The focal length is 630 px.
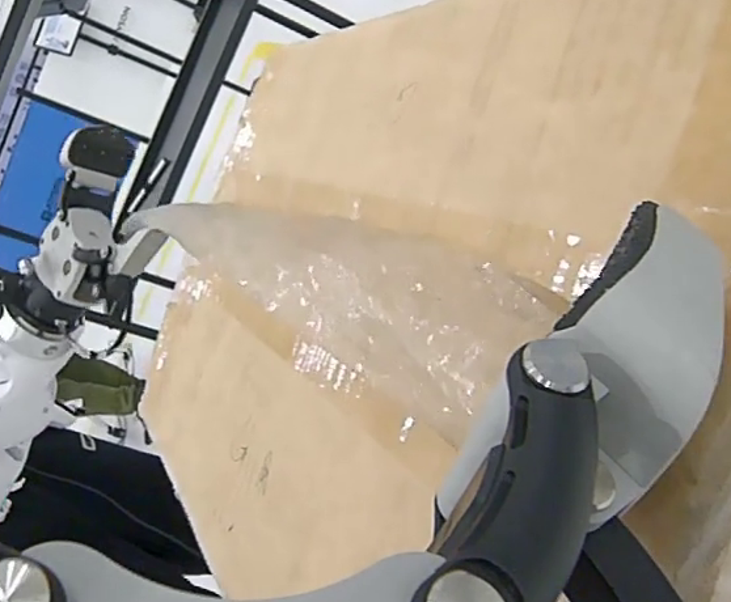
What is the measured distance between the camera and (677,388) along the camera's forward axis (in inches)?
3.75

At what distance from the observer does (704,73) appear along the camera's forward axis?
0.441 feet

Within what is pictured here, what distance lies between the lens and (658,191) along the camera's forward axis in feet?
0.44

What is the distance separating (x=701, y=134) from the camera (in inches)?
5.25

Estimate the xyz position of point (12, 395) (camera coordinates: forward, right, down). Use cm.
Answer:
(48.3, -28.2, 7.9)

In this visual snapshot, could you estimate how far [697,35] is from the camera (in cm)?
13.4

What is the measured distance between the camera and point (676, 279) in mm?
100

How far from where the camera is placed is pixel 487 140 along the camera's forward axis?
17.7 centimetres

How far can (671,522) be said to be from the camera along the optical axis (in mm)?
119

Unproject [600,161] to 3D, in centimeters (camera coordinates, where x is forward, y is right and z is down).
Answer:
(14.3, 5.0, -3.0)

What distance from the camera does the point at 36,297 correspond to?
1.502 ft

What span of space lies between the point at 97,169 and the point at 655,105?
0.42 metres

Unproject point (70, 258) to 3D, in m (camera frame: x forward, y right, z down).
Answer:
(0.440, -0.220, -0.027)
